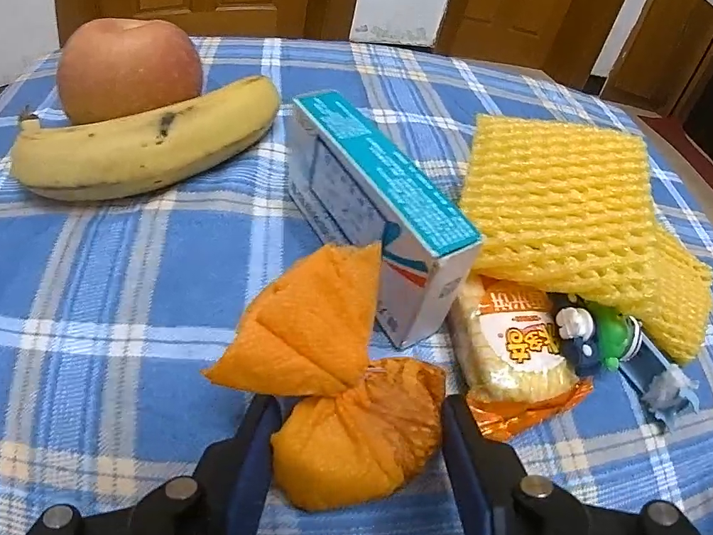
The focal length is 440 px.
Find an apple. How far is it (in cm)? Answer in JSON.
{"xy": [119, 68], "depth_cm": 15.1}
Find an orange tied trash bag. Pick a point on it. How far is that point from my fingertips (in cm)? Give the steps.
Where the fingertips would meet: pixel (364, 406), depth ≈ 13.1 cm
Orange tied trash bag: pixel (363, 427), depth ≈ 10.8 cm
Ahead = object depth − fingertip depth = 10.8 − 13.1 = -2.3 cm
Right of the fingertips ≈ 0.0 cm
Down from the fingertips ≈ -0.1 cm
Straight-line distance = √(ahead² + right² + down²) = √((-2.3)² + 0.0² + (-0.1)²) = 2.3 cm
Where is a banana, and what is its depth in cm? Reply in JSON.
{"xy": [147, 151], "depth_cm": 15.3}
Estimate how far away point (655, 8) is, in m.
1.542
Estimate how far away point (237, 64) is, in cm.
26.0
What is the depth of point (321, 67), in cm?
27.4
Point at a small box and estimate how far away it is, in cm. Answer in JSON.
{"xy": [352, 183], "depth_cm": 13.6}
